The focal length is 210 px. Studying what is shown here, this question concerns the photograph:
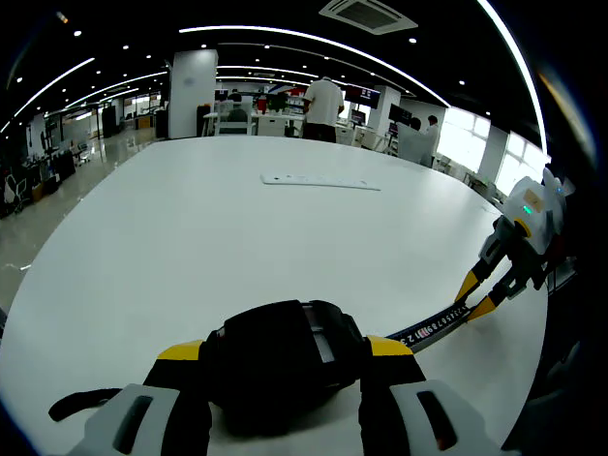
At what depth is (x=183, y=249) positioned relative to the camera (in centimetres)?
20.8

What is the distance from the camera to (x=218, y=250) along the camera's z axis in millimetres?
219

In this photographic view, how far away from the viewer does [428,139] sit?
1.494m

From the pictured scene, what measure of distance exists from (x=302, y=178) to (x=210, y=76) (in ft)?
17.613

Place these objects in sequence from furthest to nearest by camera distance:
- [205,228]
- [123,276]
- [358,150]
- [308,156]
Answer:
[358,150]
[308,156]
[205,228]
[123,276]

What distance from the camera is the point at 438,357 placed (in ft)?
0.461

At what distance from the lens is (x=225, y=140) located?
2.343 ft

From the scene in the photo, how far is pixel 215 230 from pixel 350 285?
17.7cm

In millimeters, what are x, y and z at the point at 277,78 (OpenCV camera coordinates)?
(-778, -4835, 5314)

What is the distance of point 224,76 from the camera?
4857 millimetres

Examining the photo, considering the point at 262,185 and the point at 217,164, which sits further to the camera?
the point at 217,164

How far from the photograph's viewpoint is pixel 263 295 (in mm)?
181

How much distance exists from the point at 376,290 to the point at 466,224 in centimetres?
48.8

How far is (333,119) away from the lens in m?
2.415

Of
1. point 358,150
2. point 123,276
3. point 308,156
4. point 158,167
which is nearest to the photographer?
point 123,276

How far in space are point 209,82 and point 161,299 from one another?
5.569 metres

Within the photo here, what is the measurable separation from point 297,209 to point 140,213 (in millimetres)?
257

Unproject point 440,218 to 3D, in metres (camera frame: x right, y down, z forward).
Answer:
(0.345, -0.030, 0.438)

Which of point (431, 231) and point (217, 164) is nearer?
point (431, 231)

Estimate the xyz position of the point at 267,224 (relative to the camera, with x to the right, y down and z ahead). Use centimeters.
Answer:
(-5.0, -0.5, 27.8)

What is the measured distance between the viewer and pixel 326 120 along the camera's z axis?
2371 mm

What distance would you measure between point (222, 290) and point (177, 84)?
18.355 ft

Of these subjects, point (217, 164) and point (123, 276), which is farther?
point (217, 164)
